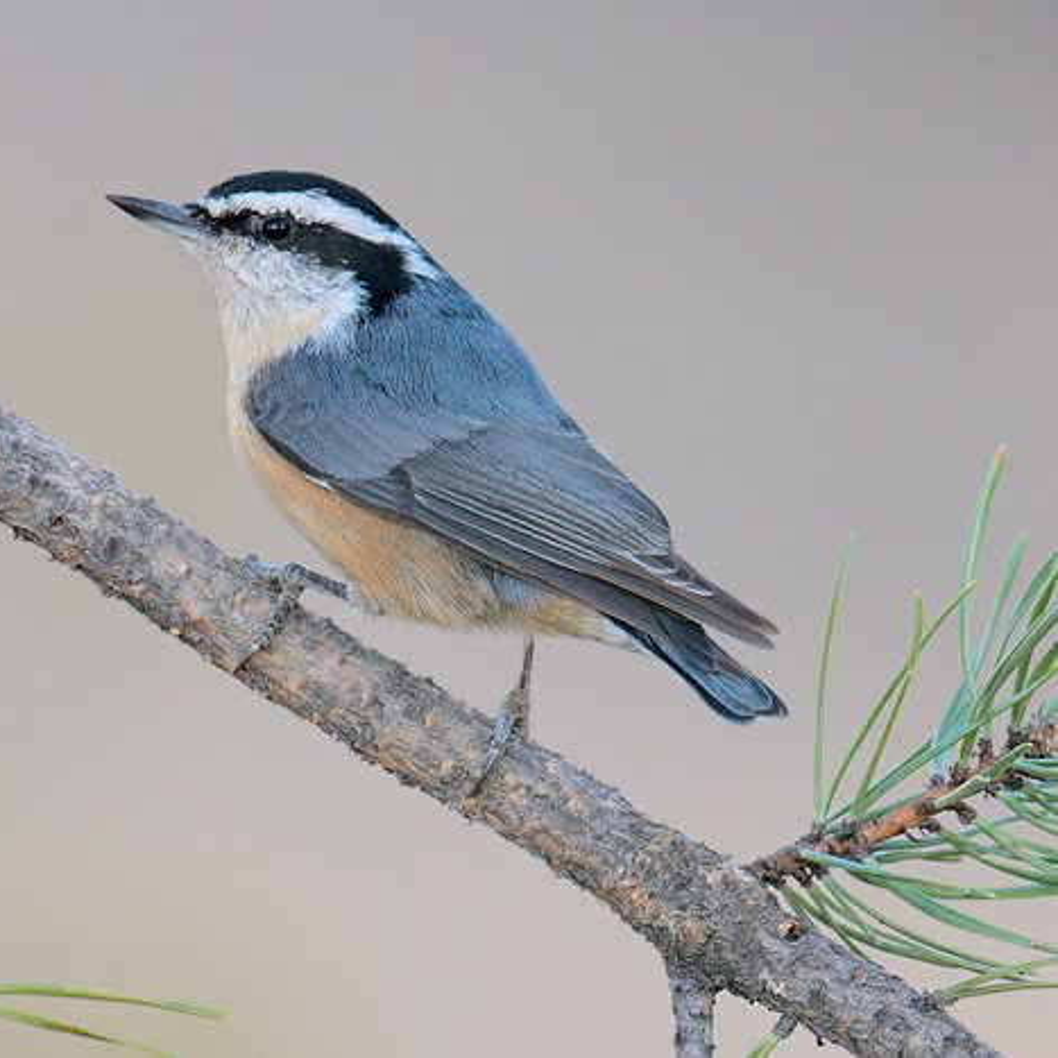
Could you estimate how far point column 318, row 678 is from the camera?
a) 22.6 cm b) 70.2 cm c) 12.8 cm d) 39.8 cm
a
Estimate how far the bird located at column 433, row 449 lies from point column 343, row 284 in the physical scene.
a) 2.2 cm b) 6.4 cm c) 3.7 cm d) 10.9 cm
c
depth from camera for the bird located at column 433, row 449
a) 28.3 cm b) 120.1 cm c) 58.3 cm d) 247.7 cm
a
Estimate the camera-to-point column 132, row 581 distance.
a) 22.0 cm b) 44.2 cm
a
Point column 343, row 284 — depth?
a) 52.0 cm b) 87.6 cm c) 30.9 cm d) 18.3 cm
c
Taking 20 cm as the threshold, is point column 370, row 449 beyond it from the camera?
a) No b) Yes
b
